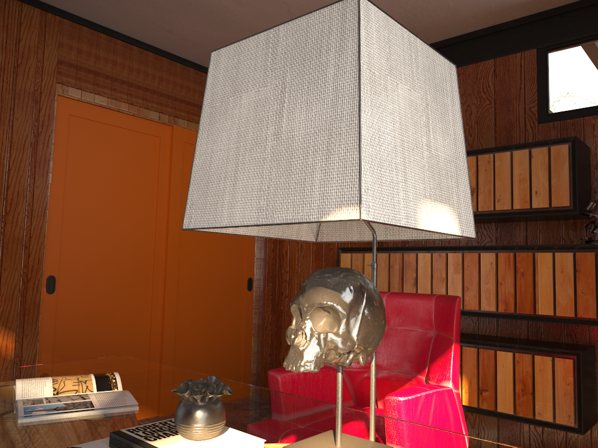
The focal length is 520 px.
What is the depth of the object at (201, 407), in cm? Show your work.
Edge pixels: (201, 378), (201, 440)
True size ~ 12.5 cm
Size in the image = 440 - 378 = 62 px
Distance from the camera = focal length * true size / size in the image = 520 * 12.5 / 62 = 104.8 cm
